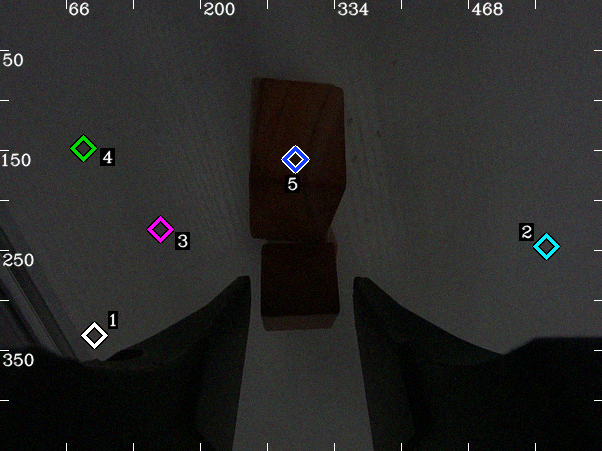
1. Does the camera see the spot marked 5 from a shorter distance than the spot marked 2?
yes
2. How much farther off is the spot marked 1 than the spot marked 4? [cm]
3.3 centimeters
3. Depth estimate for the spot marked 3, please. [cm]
18.7 centimeters
